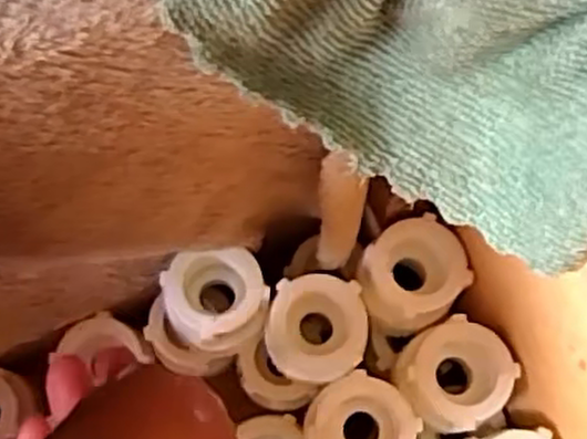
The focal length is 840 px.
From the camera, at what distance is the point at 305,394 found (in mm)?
350

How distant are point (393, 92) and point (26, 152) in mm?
88

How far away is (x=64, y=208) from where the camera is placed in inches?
8.57

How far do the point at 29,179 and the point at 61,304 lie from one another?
0.12m

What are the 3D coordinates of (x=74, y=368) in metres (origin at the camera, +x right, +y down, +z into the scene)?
(-0.076, 0.052, 0.292)

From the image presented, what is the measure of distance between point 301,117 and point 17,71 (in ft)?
0.20

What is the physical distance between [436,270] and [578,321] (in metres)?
0.09

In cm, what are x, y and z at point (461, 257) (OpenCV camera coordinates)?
(6.3, 1.4, 32.0)

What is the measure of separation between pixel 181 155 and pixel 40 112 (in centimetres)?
5.4

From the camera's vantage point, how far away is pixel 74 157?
0.651ft

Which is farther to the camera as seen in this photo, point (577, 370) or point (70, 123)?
point (577, 370)

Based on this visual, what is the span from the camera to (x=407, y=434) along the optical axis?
301 mm

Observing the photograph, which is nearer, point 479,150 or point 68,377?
point 479,150

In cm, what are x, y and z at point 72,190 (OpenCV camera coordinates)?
(-5.6, -0.7, 21.1)

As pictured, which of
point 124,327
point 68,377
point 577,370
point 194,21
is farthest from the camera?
point 124,327

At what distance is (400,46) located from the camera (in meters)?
0.20

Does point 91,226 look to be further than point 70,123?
Yes

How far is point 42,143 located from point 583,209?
0.391 ft

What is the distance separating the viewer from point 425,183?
0.687 feet

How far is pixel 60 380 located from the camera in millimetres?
290

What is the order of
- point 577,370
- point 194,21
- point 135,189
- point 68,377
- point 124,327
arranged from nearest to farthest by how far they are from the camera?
1. point 194,21
2. point 135,189
3. point 577,370
4. point 68,377
5. point 124,327

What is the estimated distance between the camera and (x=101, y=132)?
0.638ft

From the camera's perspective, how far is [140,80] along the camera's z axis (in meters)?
0.18
